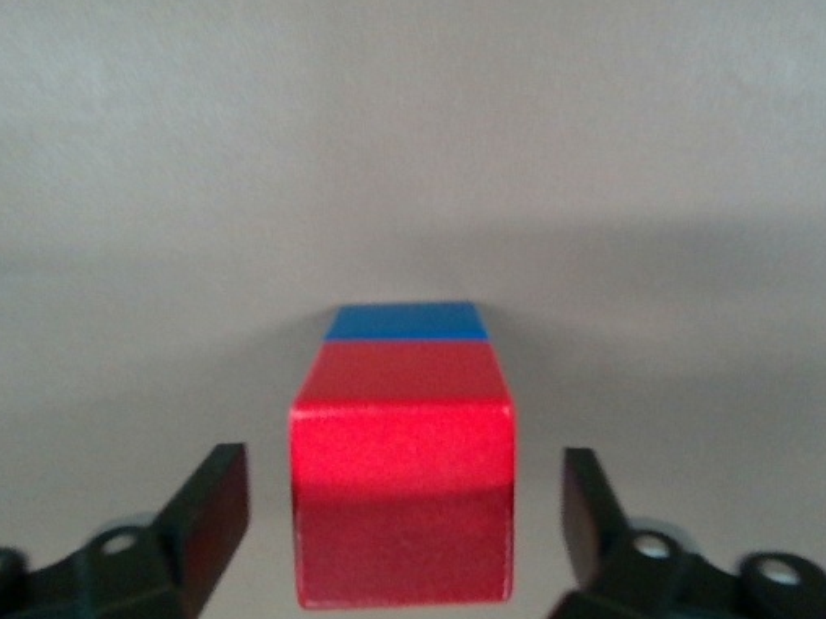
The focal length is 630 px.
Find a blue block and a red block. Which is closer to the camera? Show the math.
Blue block: pixel (407, 322), depth ≈ 20.2 cm
Red block: pixel (404, 491), depth ≈ 13.4 cm
Comparison: 13.4 < 20.2
Closer to the camera: red block
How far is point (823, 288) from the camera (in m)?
0.236
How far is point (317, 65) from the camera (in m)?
0.217
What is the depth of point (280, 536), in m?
0.237
